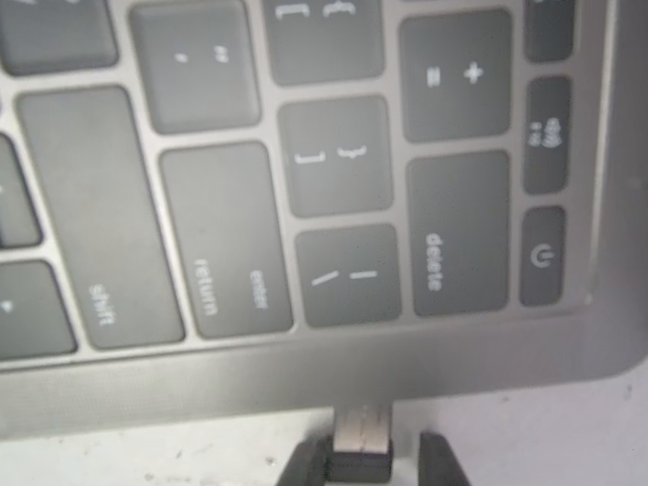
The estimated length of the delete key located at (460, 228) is 1.1 in.
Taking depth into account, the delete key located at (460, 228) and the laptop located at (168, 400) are 2.5 in apart.
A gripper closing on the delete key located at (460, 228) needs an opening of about 0.7 in.
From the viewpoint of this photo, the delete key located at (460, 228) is 3.0 in away.
